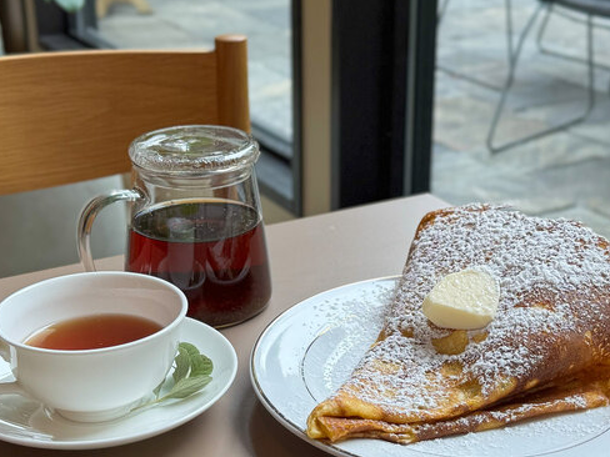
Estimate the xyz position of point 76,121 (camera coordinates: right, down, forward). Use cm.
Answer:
(-27, -13, 112)

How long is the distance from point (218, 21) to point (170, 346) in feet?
7.60

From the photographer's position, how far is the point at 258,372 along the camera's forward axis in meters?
0.64

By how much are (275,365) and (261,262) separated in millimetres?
130

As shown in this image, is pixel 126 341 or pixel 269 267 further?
pixel 269 267

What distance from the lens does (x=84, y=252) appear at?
74cm

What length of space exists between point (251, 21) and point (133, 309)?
2057 mm

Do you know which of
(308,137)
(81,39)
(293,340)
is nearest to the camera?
(293,340)

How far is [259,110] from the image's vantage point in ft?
8.61

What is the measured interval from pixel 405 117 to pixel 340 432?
1.44 meters

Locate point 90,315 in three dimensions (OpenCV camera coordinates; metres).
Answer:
(-0.15, 0.06, 0.67)

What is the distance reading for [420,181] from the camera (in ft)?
6.57

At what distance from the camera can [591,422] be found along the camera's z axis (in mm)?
588

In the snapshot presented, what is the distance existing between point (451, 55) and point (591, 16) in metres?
0.34

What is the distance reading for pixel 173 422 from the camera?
1.94ft

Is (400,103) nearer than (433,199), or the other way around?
(433,199)

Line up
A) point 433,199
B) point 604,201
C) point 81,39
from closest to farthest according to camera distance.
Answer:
point 433,199, point 604,201, point 81,39

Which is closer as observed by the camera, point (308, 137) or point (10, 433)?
point (10, 433)

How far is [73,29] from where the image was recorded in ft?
11.6

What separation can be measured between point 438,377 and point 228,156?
0.24 m

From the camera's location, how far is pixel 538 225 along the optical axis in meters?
0.72

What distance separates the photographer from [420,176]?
200 centimetres

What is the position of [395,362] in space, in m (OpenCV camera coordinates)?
(0.06, 0.09, 0.63)
